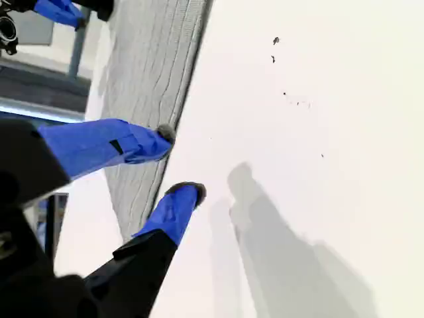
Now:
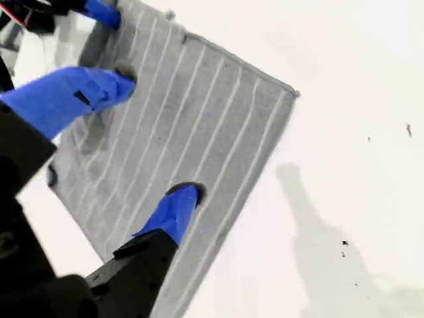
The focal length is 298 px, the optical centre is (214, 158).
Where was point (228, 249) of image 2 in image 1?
[182, 132]
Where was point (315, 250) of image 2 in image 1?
[250, 75]
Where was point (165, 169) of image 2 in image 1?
[147, 78]
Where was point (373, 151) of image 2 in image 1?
out of view
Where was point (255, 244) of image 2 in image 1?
[201, 109]
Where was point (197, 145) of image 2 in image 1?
[166, 33]
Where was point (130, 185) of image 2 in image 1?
[128, 113]
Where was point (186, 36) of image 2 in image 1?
out of view
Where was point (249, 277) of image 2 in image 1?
[195, 154]
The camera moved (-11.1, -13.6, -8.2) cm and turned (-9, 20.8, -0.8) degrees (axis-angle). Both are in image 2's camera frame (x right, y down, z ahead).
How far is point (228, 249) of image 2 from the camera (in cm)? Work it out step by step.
Same point in image 1: (182, 132)
Lens distortion: small
With the camera's turn undone = (182, 132) rotated by (9, -20.8, 0.8) degrees = (60, 76)
Parallax in y = 76 − 249 = -173 px
Pixels from centre = 76 − 158 = -82 px
Depth = (focal length × move down − pixels from centre × move ahead) ÷ parallax = (298 × (-13.6) − (-82) × (-8.2)) ÷ (-173) = (-4052.8 − 672.4) ÷ (-173) = -4725.2 ÷ (-173) = 27.3 cm
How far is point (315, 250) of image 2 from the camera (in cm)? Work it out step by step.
Same point in image 1: (250, 75)
Lens distortion: small
With the camera's turn undone = (250, 75) rotated by (9, -20.8, 0.8) degrees = (140, 19)
Parallax in y = 19 − 250 = -231 px
Pixels from centre = 19 − 158 = -139 px
Depth = (focal length × move down − pixels from centre × move ahead) ÷ parallax = (298 × (-13.6) − (-139) × (-8.2)) ÷ (-231) = (-4052.8 − 1139.8) ÷ (-231) = -5192.6 ÷ (-231) = 22.5 cm
